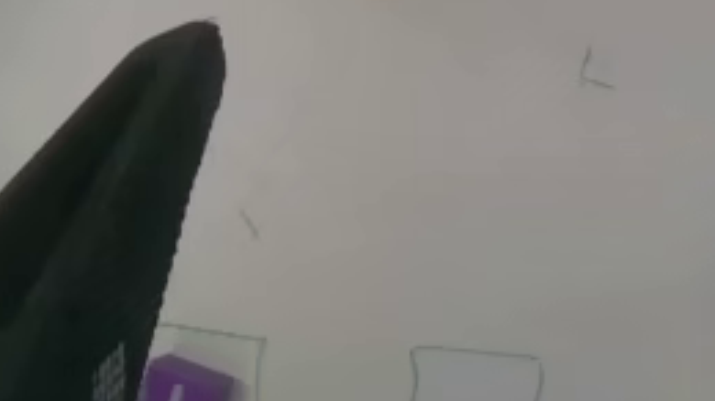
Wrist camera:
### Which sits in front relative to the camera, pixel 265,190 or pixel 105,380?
pixel 105,380

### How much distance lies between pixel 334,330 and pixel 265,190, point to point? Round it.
6 centimeters

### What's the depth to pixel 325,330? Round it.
36 centimeters

